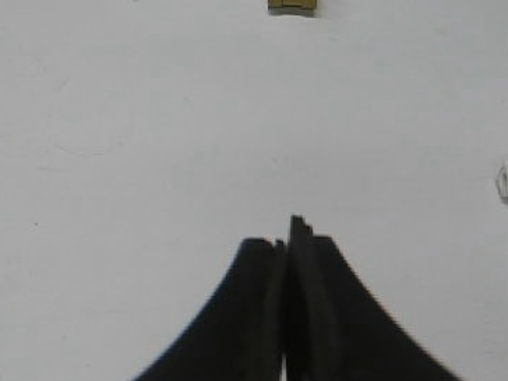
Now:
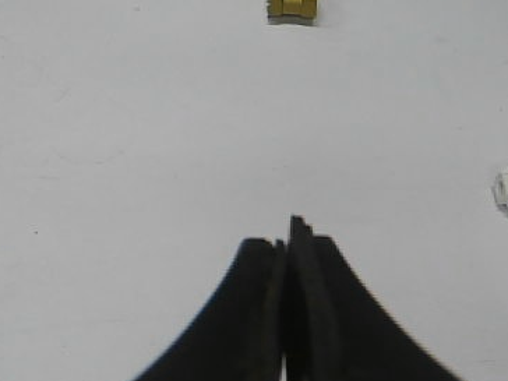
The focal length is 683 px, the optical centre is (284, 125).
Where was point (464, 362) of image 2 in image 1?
[466, 354]
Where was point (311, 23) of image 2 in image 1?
[312, 14]
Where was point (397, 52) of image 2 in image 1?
[398, 43]
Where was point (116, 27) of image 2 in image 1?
[116, 18]
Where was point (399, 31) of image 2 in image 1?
[401, 22]
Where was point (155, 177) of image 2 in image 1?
[156, 169]
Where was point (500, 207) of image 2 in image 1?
[504, 199]
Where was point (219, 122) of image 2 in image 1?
[220, 113]
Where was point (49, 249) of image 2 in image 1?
[49, 241]
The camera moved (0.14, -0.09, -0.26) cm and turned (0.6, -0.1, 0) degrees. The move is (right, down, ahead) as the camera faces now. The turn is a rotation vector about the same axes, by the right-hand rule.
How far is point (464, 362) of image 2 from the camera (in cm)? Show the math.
Same point in image 1: (466, 354)
Lens distortion: small
Without the rotation = (466, 354) rotated by (-0.6, 0.1, 0) degrees = (468, 362)
Shift in x = 468 − 464 = 4 px, too small to triangulate
Depth ≈ 33.0 cm
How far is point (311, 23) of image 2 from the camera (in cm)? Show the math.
Same point in image 1: (312, 14)
Lens distortion: small
Without the rotation = (312, 14) rotated by (-0.6, 0.1, 0) degrees = (313, 21)
Shift in x = 313 − 311 = 2 px, too small to triangulate
Depth ≈ 48.1 cm
